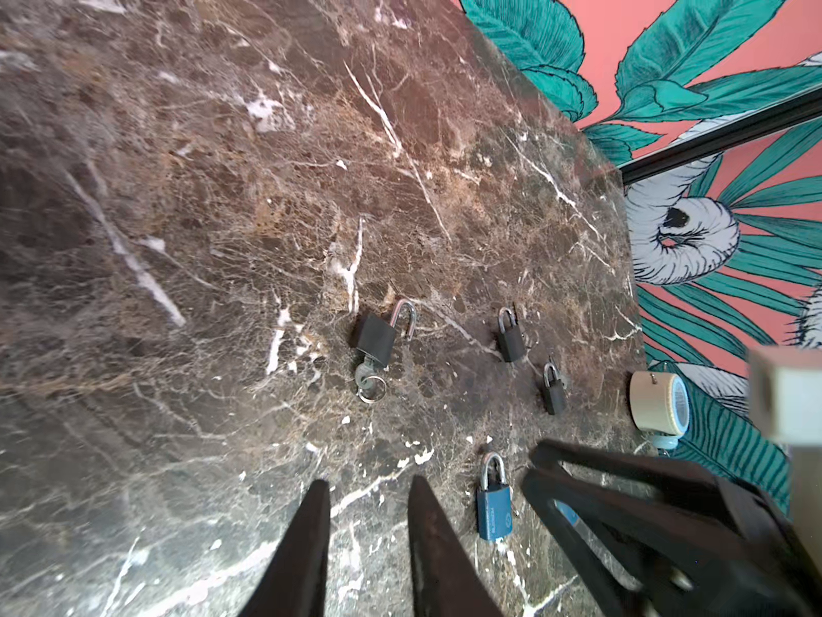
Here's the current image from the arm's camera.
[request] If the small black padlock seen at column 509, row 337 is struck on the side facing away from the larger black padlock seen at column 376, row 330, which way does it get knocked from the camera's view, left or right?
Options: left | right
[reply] left
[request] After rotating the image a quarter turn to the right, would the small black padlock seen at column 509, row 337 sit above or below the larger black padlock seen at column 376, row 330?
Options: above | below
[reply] below
